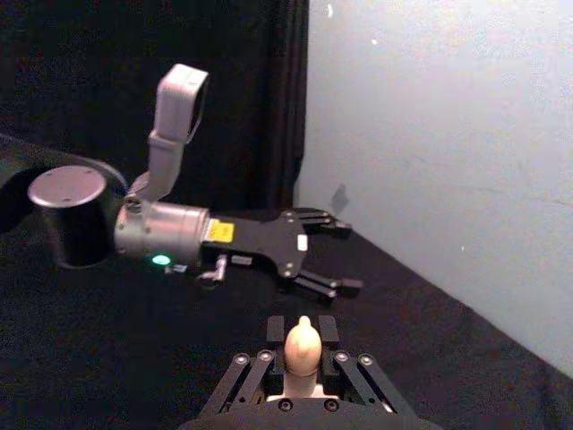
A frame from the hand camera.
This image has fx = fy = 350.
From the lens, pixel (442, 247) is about 54.2 centimeters away.
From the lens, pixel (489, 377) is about 37.1 centimeters away.
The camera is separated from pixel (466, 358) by 39.7 centimeters.
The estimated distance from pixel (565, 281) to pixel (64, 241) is 51.1 centimeters.
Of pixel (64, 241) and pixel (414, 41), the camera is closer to pixel (64, 241).
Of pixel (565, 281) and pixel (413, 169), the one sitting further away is pixel (413, 169).
